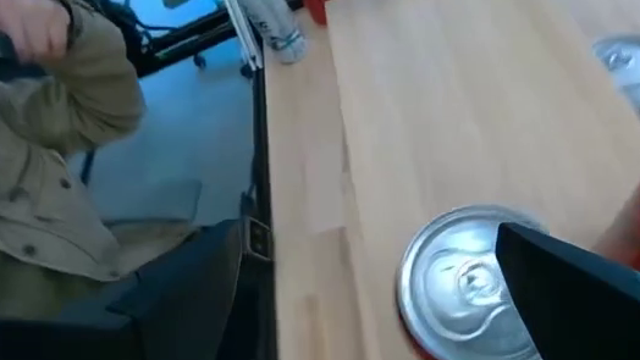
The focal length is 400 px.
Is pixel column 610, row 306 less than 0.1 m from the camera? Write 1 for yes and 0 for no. 1
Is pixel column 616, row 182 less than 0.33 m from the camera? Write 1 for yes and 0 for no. 1
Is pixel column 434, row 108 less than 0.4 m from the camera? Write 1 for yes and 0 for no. 1
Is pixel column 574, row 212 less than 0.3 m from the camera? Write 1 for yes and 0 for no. 1
